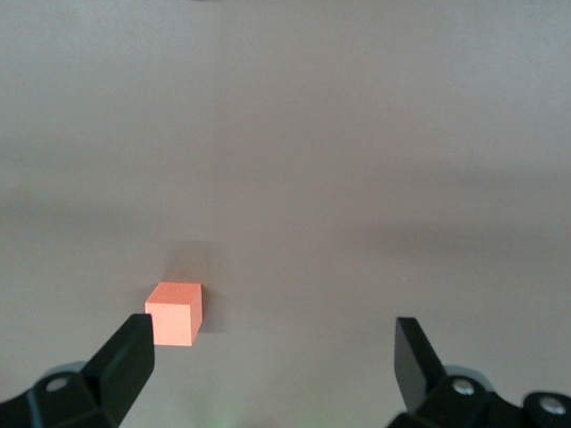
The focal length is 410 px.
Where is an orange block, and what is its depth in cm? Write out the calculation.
Pixel: (173, 303)
Edges: (174, 283), (174, 345)
Span in pixels = 345 - 283 = 62 px
Physical span ≈ 8.4 cm
Depth = focal length * physical span / span in pixels = 410 * 8.4 / 62 = 55.5 cm
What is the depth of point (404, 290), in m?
0.60
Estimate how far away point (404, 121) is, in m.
0.54
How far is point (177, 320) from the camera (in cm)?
54.5
